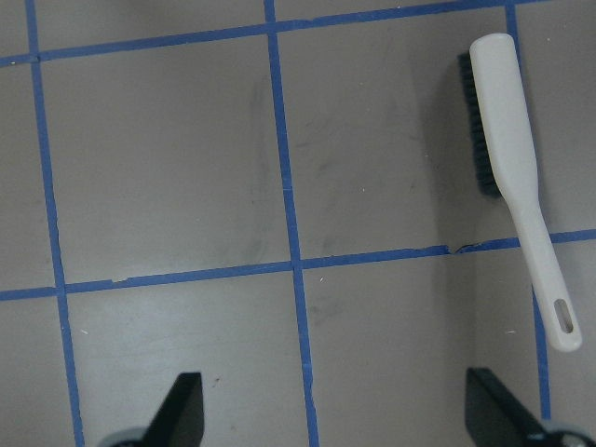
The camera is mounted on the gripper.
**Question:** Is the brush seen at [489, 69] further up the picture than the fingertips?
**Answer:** Yes.

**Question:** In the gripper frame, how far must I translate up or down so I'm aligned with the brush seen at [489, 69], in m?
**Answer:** Up by 0.173 m.

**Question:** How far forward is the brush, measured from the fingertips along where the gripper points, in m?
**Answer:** 0.233 m.

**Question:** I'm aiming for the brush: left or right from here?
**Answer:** Right.

